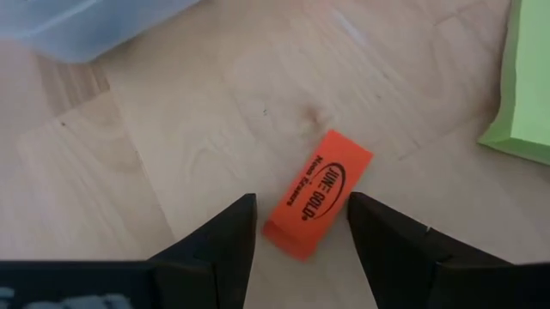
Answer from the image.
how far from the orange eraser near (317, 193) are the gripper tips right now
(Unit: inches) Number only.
0.4
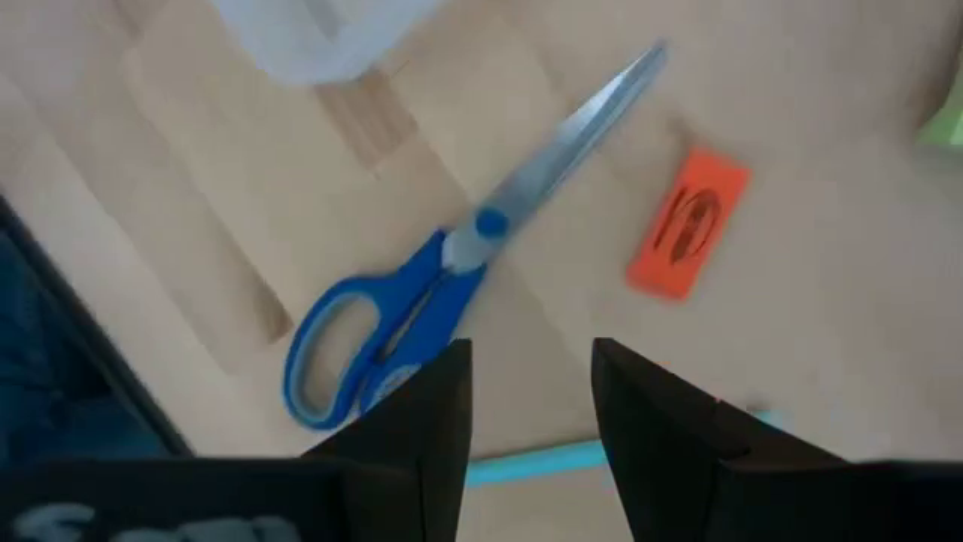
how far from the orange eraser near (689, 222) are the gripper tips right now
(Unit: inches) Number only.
3.3
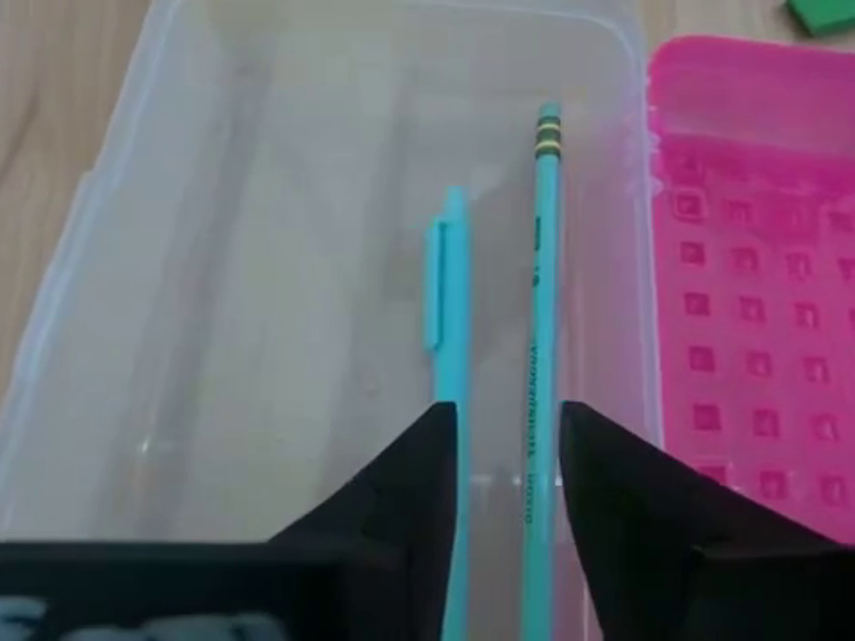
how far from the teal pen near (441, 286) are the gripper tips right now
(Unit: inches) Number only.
2.4
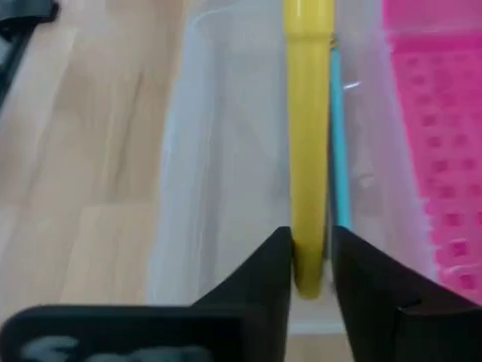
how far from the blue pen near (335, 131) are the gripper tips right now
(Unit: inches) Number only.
4.4
